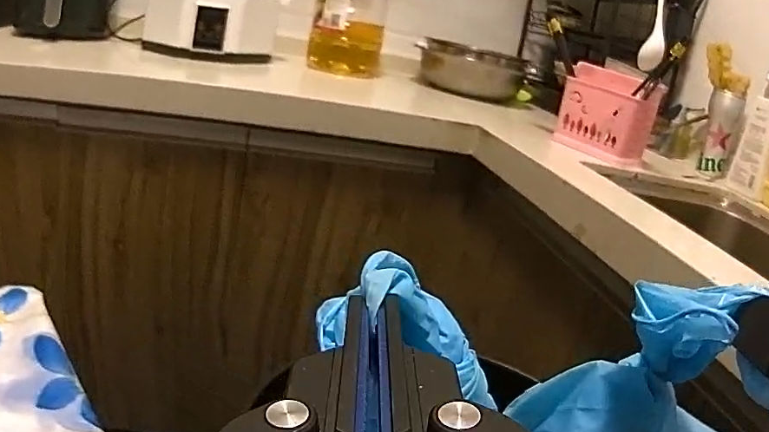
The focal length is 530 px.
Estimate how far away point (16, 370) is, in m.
0.32
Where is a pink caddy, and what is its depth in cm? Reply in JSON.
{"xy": [607, 117], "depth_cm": 76.0}
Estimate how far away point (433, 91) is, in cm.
112.7
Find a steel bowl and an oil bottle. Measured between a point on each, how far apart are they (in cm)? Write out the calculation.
Steel bowl: pixel (472, 69), depth ≈ 112.5 cm
Oil bottle: pixel (351, 4), depth ≈ 103.7 cm
Gap in the image plane ≈ 28.6 cm
Depth gap = 112.5 − 103.7 = 8.8 cm
Total distance = √(gap in the image plane² + depth gap²) = √(28.6² + 8.8²) = 29.9 cm
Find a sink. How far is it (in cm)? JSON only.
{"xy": [754, 238], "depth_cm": 70.0}
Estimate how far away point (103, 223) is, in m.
0.74
